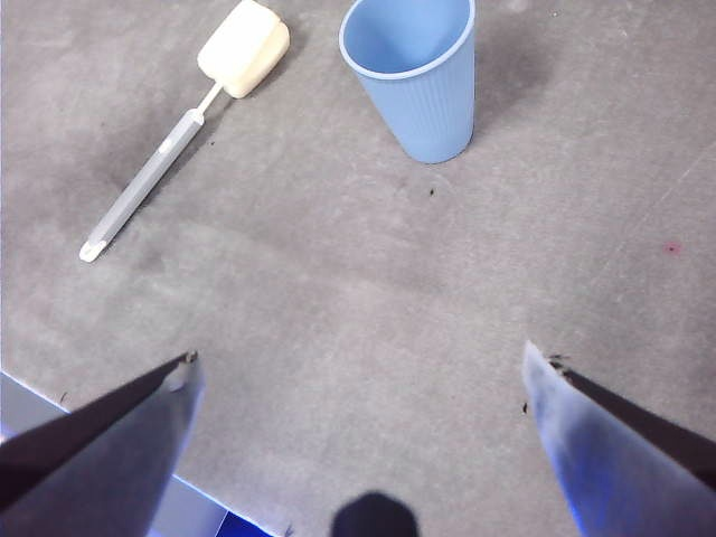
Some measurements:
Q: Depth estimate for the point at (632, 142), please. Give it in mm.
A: Close to 342 millimeters.
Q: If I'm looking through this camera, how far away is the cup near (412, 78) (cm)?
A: The depth is 29 centimeters.
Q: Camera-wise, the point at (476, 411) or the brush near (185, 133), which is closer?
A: The point at (476, 411), by the look of it.
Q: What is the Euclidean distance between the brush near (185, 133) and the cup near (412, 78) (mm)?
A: Roughly 260 millimeters.
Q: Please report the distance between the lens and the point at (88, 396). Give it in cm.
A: It's roughly 39 centimeters from the lens.
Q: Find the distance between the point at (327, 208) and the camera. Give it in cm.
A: It's roughly 40 centimeters from the lens.
